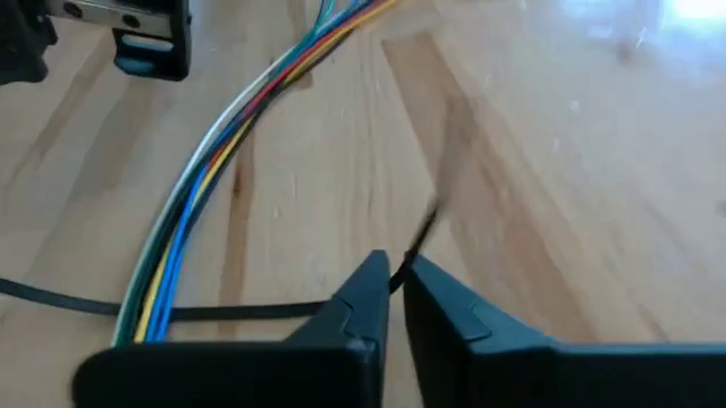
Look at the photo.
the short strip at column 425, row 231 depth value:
135 mm
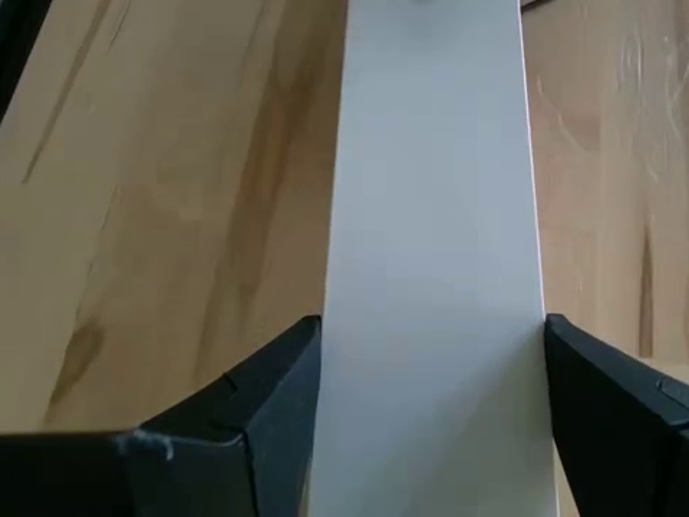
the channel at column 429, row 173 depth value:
102 mm
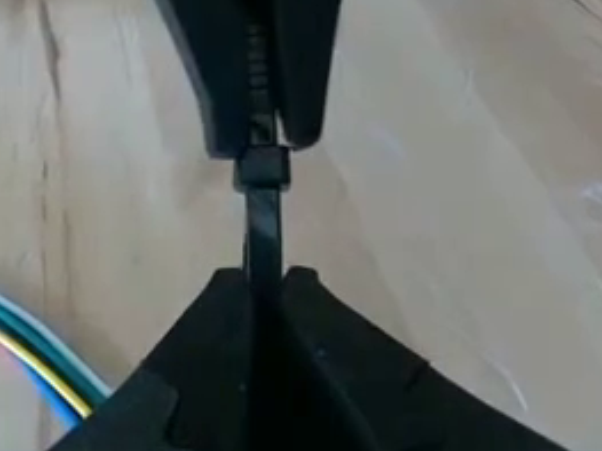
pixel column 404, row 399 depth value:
70 mm
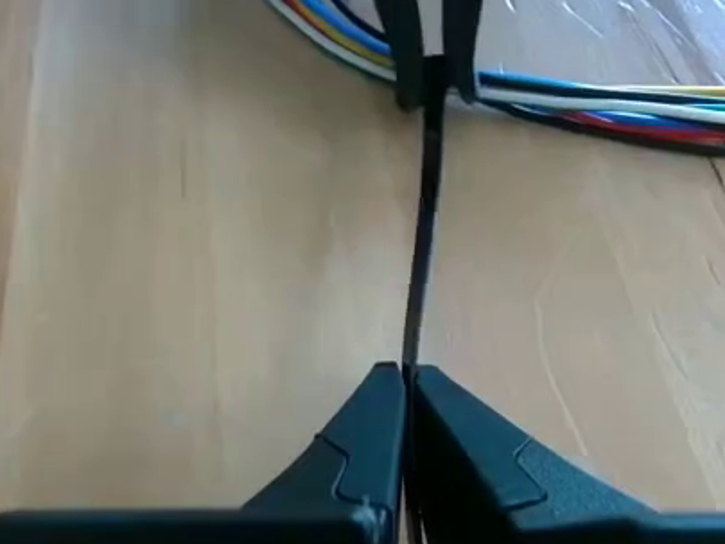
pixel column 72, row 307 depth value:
121 mm
